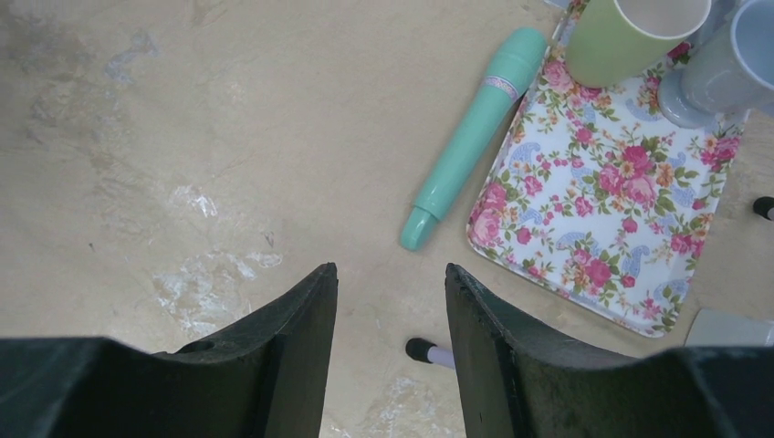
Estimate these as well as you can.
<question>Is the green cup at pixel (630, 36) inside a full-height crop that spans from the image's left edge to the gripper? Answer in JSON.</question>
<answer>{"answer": "no"}</answer>
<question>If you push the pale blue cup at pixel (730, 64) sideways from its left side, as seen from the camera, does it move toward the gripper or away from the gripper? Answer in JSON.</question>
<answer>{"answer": "away from the gripper"}</answer>
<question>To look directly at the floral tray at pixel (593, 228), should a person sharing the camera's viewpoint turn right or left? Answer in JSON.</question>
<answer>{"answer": "right"}</answer>
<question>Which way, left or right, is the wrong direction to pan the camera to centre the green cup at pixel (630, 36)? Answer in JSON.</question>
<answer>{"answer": "left"}</answer>
